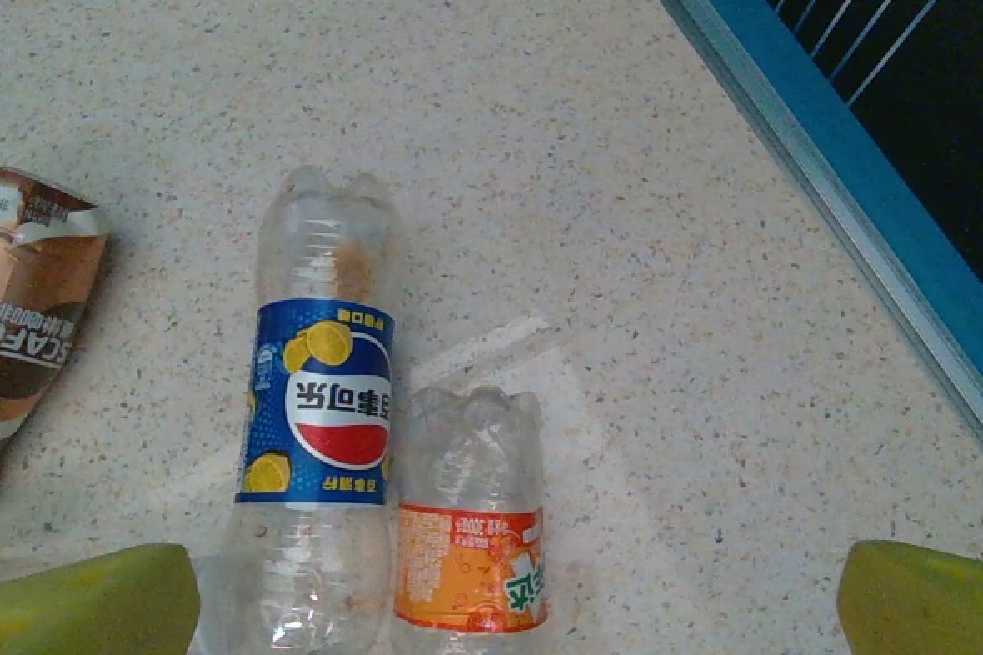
Suppose this photo were printed on window glass so it reads correctly from indoors. Seen from indoors, is the Pepsi bottle at [322, 429] to the left or right of the copper-label bottle at [20, 329]? Right.
The copper-label bottle at [20, 329] would fall on which page of a book spread, left or right, if the image is printed mirrored? Right.
If the gripper sweeps from the far left of the camera view to the far right, does it pass the Pepsi bottle at [322, 429] before or after passing its current position? Before.
